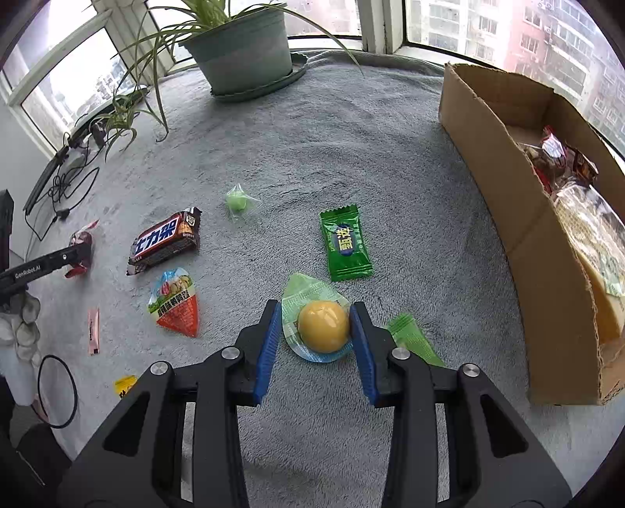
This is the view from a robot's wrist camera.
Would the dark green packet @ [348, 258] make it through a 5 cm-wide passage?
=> yes
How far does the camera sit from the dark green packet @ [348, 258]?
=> 13.9 cm
